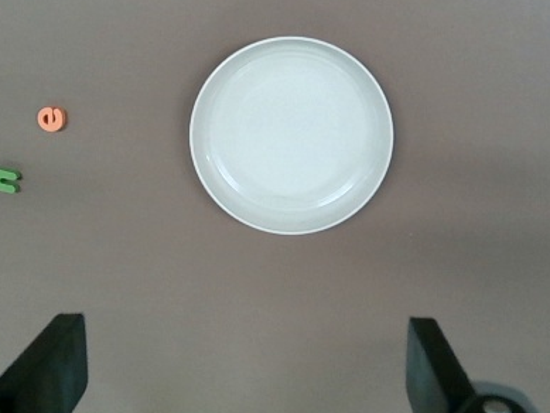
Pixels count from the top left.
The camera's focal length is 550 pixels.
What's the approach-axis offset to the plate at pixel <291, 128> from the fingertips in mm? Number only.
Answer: 393
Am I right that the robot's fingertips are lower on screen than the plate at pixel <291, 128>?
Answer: yes
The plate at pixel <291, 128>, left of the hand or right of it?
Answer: right
